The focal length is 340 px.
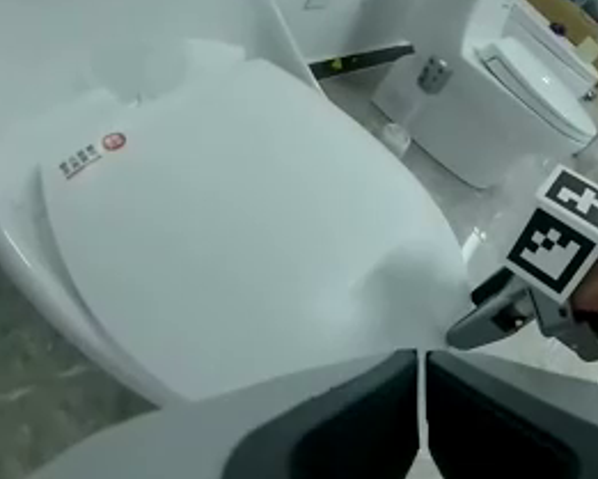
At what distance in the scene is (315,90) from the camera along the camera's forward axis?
1.531 ft

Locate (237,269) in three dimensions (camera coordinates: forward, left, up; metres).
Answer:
(0.315, 0.054, -0.026)

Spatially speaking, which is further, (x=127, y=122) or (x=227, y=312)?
(x=127, y=122)

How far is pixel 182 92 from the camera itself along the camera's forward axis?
0.38 m

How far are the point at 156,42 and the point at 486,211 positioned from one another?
3.631 ft

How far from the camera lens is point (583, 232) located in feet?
0.60

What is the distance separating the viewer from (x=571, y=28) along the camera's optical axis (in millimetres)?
1379

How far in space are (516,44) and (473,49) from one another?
224 mm

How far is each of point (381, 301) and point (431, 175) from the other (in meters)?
0.90

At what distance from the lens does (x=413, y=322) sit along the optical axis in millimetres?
338

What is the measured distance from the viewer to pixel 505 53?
2.566 ft

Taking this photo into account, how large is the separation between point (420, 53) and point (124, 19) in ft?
2.92

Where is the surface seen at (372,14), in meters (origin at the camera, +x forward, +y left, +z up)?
(1.042, -0.214, 0.784)

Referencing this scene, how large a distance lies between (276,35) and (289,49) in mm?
27

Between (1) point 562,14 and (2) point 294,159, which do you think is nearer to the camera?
(2) point 294,159

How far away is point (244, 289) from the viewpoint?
1.016ft

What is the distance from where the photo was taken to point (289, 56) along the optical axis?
18.00 inches

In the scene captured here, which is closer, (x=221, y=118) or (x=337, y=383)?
(x=337, y=383)

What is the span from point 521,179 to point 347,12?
100.1 cm

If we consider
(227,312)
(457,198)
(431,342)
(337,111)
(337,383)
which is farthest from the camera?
(457,198)

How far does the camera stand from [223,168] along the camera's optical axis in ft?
1.15

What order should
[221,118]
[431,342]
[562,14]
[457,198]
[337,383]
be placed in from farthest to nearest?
[562,14], [457,198], [221,118], [431,342], [337,383]

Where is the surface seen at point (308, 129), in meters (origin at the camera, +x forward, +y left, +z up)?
(0.413, -0.007, 0.132)
